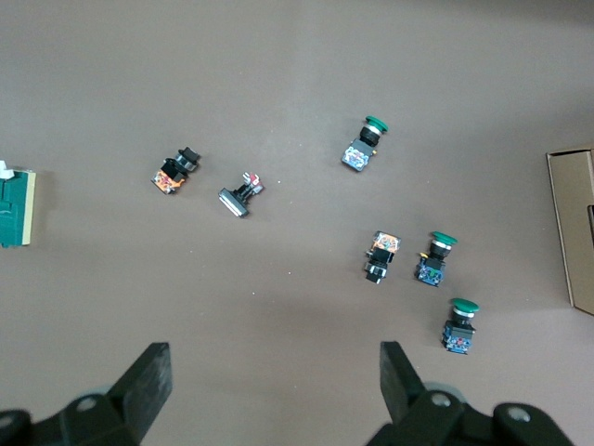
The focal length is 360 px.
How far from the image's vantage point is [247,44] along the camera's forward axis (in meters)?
0.555

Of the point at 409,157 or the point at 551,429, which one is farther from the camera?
the point at 409,157

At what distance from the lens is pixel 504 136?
54.2cm

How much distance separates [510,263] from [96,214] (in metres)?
0.669

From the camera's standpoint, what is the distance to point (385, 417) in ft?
1.922

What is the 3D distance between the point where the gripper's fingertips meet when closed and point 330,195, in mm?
418

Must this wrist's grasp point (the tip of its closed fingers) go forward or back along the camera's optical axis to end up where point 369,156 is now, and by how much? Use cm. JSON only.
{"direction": "forward", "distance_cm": 36.7}

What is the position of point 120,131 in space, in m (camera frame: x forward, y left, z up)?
(0.577, 0.290, 0.150)

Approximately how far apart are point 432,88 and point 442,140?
8.0cm

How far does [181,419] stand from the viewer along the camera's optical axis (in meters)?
0.608

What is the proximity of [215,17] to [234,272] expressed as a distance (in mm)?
403

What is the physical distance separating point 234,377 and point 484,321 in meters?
0.414

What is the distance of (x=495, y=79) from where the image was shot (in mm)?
536

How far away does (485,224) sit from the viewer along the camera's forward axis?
0.553m

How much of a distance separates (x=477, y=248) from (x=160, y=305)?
520 millimetres

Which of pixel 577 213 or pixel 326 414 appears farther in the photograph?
pixel 326 414

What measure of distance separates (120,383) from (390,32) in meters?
0.580

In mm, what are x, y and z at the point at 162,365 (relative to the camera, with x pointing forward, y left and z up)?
(143, 55, -56)

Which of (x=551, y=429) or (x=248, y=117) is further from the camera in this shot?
(x=248, y=117)

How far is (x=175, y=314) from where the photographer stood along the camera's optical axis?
595 millimetres

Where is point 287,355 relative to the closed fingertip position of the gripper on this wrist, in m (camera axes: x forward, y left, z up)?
(0.424, 0.009, -0.155)

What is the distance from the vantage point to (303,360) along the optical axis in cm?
58.7

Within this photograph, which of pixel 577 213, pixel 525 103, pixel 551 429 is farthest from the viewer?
pixel 525 103

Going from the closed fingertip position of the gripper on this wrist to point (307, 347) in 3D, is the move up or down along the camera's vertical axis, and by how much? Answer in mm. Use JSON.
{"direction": "down", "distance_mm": 141}

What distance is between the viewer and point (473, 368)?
570 mm

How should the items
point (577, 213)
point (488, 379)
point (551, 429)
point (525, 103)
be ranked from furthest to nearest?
point (488, 379) → point (525, 103) → point (577, 213) → point (551, 429)

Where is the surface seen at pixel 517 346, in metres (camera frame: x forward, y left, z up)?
(0.564, -0.345, -0.192)
